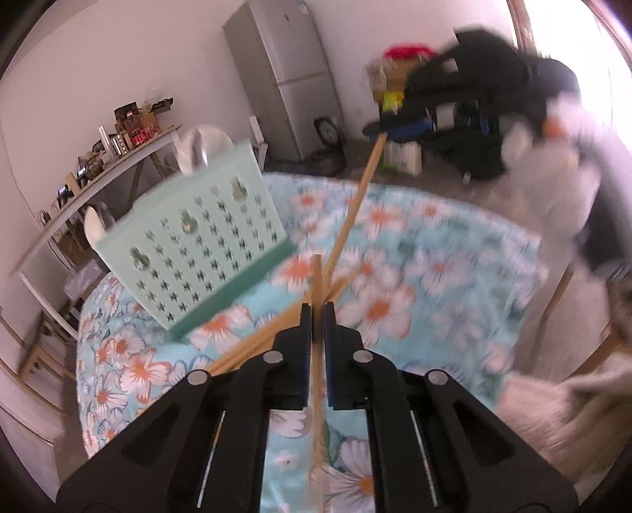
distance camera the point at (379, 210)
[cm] 31.2 cm
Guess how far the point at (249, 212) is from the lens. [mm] 248 mm
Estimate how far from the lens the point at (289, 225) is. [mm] 346 mm
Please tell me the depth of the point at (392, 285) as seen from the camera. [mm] 217 mm
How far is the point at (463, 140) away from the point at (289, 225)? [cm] 25.2 cm
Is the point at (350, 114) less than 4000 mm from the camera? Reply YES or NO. YES
